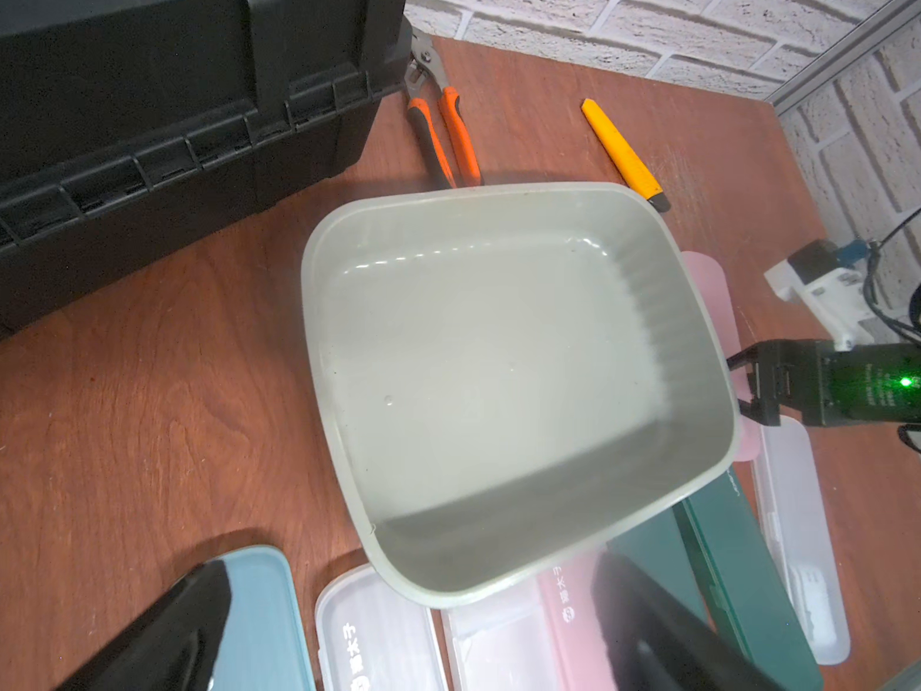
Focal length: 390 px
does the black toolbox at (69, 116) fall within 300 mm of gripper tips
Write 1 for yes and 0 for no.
1
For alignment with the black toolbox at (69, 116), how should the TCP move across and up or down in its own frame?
left: 143 mm / up: 95 mm
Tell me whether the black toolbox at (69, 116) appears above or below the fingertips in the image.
above
